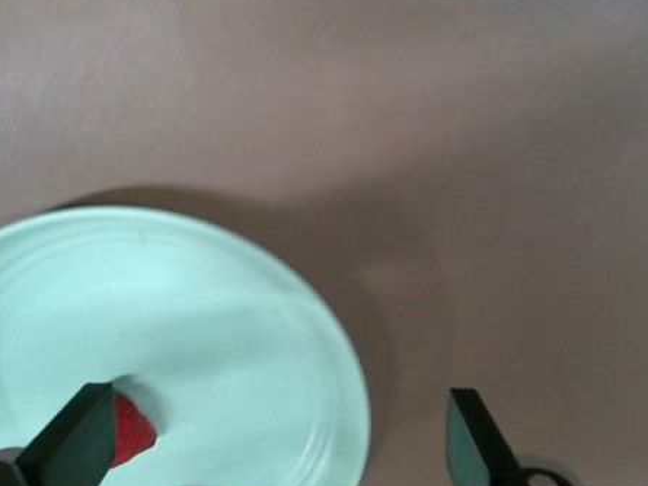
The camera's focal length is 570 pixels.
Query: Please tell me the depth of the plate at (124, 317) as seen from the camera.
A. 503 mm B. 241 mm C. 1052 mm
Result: B.
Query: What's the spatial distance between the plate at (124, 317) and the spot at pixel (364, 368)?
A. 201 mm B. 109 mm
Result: B.
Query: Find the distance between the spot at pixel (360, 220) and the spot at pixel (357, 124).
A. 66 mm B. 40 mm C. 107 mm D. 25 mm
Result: B.
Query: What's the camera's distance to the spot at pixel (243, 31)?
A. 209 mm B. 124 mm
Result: A.
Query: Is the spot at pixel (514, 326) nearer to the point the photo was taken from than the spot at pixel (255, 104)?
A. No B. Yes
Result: A.
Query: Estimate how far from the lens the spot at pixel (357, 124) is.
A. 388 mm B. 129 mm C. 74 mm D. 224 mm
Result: D.
